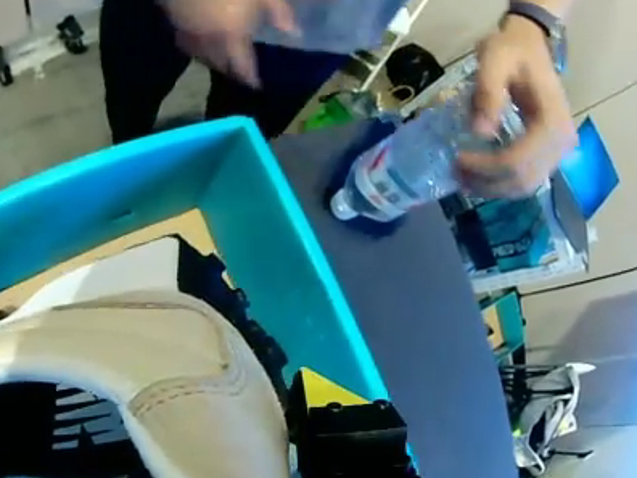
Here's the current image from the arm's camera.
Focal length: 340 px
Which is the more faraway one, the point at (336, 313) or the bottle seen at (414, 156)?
The bottle seen at (414, 156)
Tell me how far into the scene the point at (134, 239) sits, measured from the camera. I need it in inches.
10.0in
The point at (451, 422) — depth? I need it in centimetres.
38.3cm
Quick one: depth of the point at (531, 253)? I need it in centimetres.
108.7cm
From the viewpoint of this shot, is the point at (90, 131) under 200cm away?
Yes
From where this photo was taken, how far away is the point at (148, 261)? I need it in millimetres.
111mm
